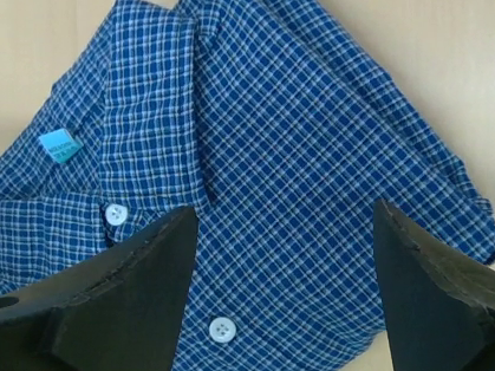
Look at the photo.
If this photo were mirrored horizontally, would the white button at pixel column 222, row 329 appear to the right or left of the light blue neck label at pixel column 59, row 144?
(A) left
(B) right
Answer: A
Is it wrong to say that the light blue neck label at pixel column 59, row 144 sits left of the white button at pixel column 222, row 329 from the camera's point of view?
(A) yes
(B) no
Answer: B
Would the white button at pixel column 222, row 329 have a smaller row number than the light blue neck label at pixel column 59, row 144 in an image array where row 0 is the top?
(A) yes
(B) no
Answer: B
